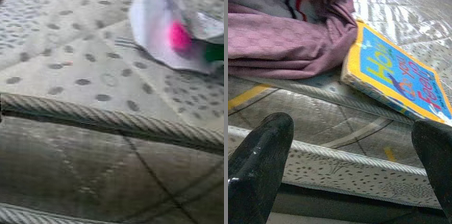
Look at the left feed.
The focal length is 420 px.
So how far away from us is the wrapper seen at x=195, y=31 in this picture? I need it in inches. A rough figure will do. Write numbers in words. ten inches
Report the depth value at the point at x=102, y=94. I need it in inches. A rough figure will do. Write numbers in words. ten inches
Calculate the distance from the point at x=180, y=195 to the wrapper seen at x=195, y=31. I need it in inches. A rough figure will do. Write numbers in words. four inches
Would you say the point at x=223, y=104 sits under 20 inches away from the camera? yes
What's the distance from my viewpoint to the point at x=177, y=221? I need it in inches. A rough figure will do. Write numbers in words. ten inches
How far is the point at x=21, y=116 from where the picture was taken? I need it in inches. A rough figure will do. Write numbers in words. ten inches
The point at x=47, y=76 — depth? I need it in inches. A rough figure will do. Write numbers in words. ten inches
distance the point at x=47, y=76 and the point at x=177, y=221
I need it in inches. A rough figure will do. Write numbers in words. five inches
